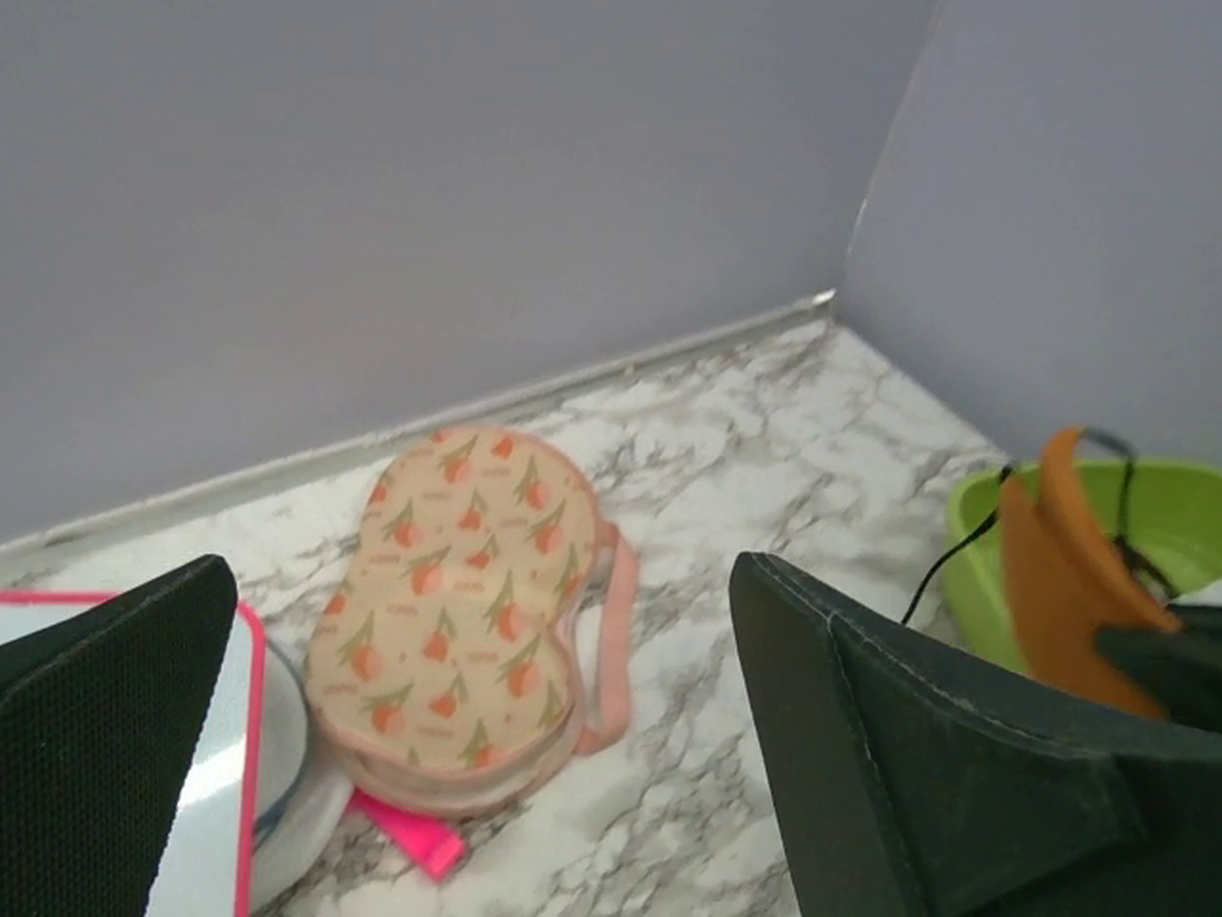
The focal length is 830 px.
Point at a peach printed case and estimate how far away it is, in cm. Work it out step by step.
Position in the image: (443, 667)
Edge pixels: (323, 613), (627, 627)
Apparent span = √((627 − 323)² + (627 − 613)²) = 304 px
Real span ≈ 21.8 cm
Depth = focal length × real span ÷ apparent span = 830 × 21.8 ÷ 304 = 59.5 cm
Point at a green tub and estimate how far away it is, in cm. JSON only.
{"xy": [1213, 530], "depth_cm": 65.3}
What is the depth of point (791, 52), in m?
0.69
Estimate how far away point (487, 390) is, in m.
0.79
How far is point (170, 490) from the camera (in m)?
0.69
